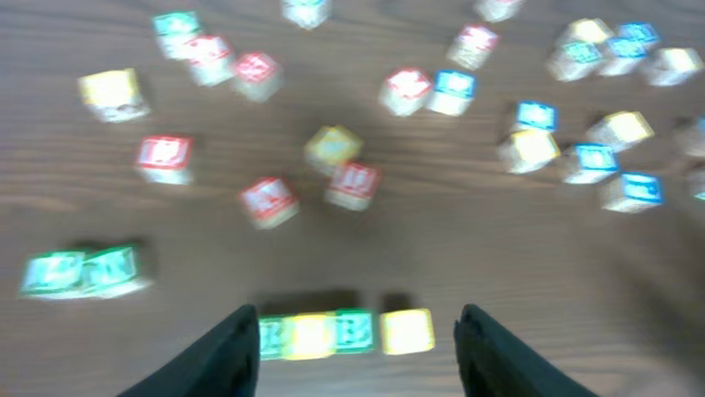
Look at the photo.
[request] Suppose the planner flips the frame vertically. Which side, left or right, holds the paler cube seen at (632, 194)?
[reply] Right.
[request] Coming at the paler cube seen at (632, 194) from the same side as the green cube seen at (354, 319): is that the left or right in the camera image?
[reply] Left.
